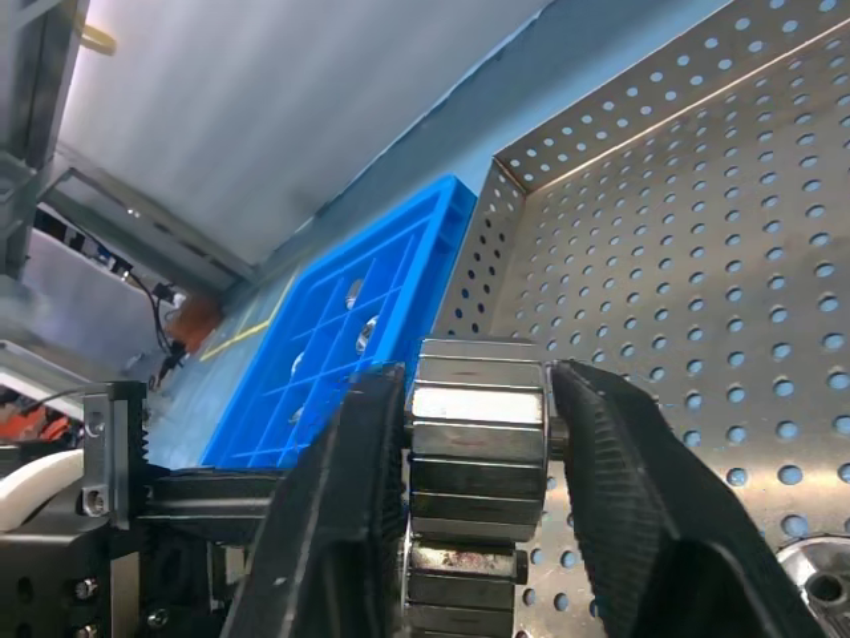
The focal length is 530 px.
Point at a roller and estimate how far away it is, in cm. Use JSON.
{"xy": [476, 444], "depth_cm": 8.8}
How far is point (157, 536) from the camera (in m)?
0.126
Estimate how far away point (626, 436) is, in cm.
7.0
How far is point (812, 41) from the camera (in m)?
0.265
